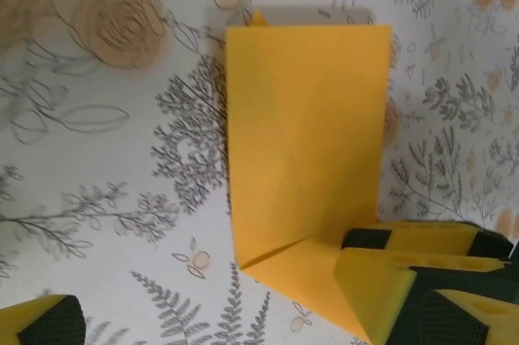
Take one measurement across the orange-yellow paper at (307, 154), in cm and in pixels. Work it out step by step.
Physical size ≈ 13.4 cm
Opposite edges: (306, 307), (308, 26)
Apparent size = √((308 - 306)² + (307 - 26)²) = 281 px
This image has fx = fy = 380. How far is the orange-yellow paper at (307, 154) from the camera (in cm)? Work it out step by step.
Depth = focal length × physical size / apparent size = 380 × 13.4 / 281 = 18.1 cm
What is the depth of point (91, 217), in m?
0.12
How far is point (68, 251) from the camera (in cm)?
12.0
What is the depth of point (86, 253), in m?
0.12
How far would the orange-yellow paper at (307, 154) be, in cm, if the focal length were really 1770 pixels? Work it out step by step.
Depth = focal length × physical size / apparent size = 1770 × 13.4 / 281 = 84.4 cm
